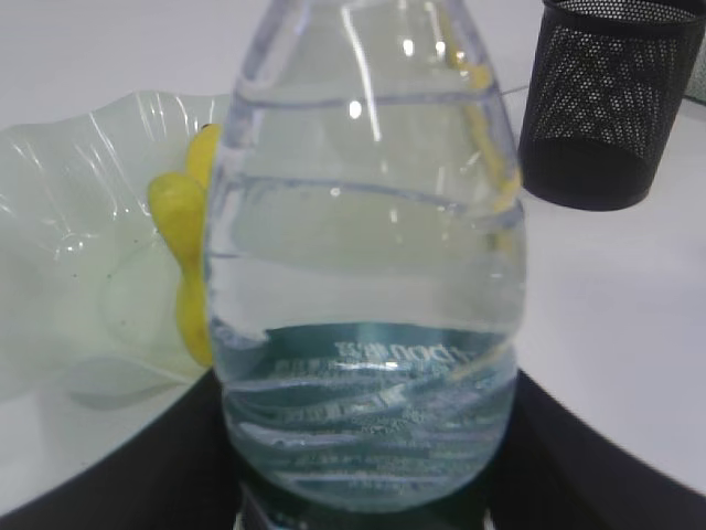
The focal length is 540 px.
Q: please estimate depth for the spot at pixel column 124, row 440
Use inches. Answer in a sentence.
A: The camera is separated from the spot at pixel column 124, row 440 by 7.8 inches.
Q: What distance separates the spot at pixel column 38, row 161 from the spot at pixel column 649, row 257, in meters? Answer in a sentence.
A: Taking depth into account, the spot at pixel column 38, row 161 and the spot at pixel column 649, row 257 are 0.309 meters apart.
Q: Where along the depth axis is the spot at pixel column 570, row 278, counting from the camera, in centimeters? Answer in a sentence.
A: From where the picture was taken, the spot at pixel column 570, row 278 is about 26.3 centimeters away.
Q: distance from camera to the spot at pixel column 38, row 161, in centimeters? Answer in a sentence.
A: Along the camera's viewing axis, the spot at pixel column 38, row 161 is 27.2 centimeters out.
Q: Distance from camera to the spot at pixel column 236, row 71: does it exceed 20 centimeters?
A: yes
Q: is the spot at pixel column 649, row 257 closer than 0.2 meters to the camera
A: no
